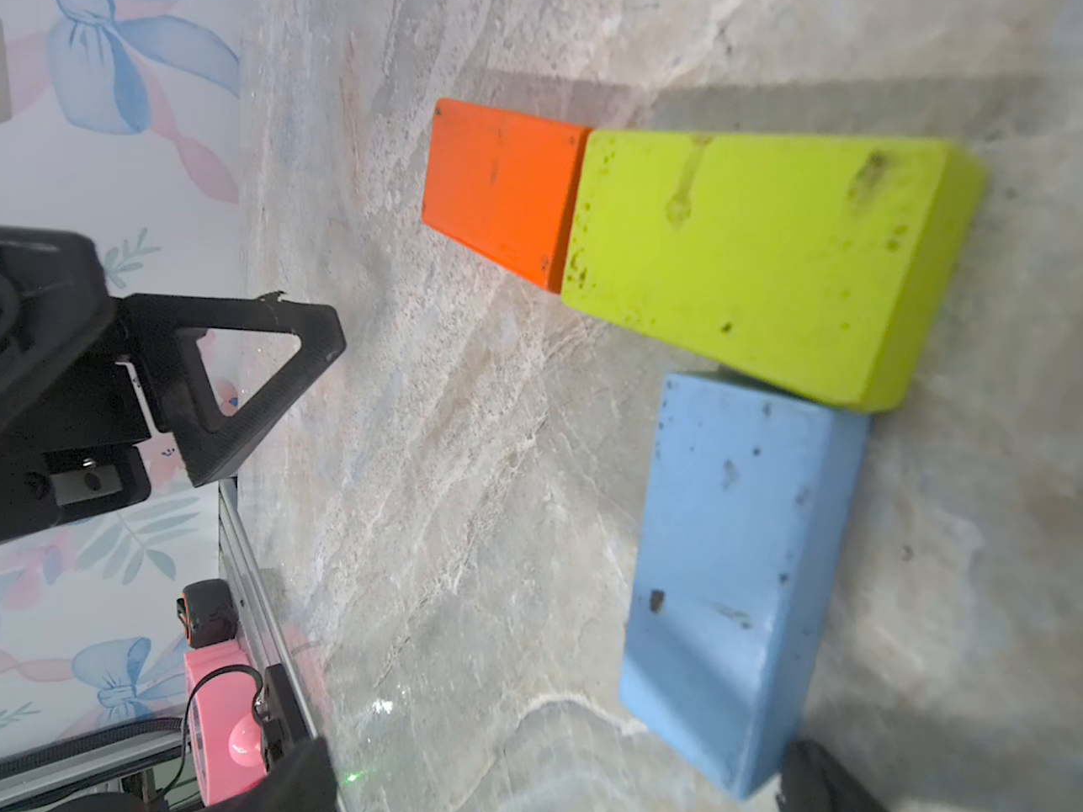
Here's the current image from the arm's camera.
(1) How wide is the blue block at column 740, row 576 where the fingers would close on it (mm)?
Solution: 31 millimeters
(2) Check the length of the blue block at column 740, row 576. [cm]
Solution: 6.1 centimeters
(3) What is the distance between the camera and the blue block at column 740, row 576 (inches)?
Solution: 3.4 inches
